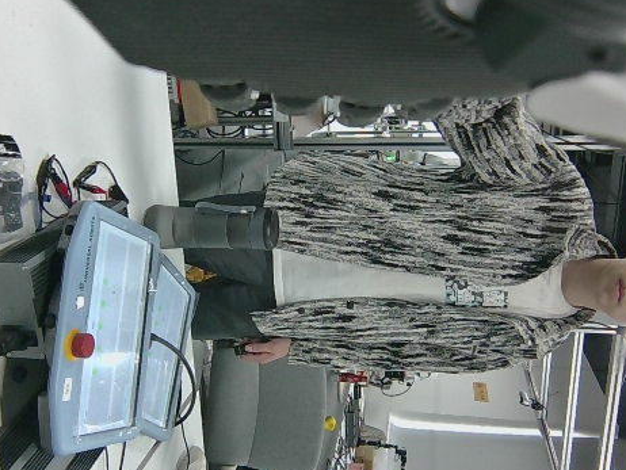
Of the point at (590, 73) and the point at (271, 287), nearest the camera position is the point at (590, 73).
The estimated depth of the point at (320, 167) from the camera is 125 cm.
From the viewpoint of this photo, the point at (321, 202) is 123 cm away.
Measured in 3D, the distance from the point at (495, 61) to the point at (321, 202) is 115 cm.
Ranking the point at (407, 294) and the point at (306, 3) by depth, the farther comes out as the point at (407, 294).
